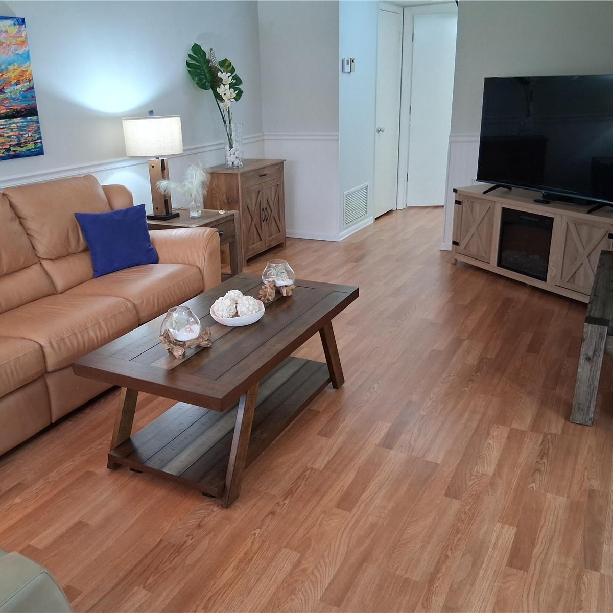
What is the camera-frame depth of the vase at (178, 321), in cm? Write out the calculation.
Edges: (160, 327), (201, 327)
Physical size across the view ≈ 15.4 cm
Size in pixels = 201 − 160 = 41 px
Focal length ≈ 610 px
Distance = focal length × physical size ÷ size in pixels = 610 × 15.4 ÷ 41 = 229.1 cm
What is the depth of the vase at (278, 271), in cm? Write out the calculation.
Edges: (261, 276), (295, 276)
Physical size across the view ≈ 15.9 cm
Size in pixels = 295 − 261 = 34 px
Distance = focal length × physical size ÷ size in pixels = 610 × 15.9 ÷ 34 = 285.3 cm
